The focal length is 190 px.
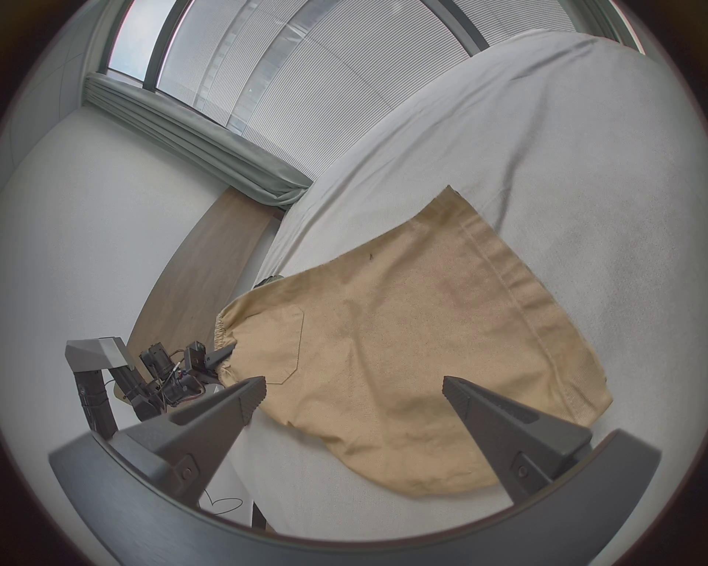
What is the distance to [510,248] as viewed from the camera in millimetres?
134

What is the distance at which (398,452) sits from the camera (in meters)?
0.123

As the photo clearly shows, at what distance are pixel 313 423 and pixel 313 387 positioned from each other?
43 mm

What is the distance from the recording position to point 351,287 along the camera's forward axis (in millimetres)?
254

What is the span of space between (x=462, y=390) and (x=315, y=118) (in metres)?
1.379

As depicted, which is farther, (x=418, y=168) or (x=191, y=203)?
(x=191, y=203)

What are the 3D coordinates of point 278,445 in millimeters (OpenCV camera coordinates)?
(-123, 265, 241)

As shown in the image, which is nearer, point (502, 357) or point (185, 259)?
point (502, 357)

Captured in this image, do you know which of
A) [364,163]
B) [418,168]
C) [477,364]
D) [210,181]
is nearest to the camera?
[477,364]

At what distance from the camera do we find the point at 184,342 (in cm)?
70.0

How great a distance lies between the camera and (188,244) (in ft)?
2.805

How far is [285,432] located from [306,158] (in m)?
1.441

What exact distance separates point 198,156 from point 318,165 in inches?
32.88

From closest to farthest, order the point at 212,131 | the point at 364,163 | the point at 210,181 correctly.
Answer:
the point at 364,163, the point at 212,131, the point at 210,181

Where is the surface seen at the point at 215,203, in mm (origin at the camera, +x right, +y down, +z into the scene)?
(-911, -528, 1031)

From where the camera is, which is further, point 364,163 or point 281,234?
point 281,234

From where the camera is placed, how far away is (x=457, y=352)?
0.136 metres

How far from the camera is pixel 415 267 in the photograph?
0.669 feet

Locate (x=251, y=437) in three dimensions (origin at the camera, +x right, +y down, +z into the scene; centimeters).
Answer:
(-22.1, 33.2, 31.1)

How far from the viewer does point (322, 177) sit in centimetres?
105.4

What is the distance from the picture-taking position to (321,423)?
16.8cm

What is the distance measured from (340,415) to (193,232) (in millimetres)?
1248

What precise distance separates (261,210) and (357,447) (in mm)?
1453
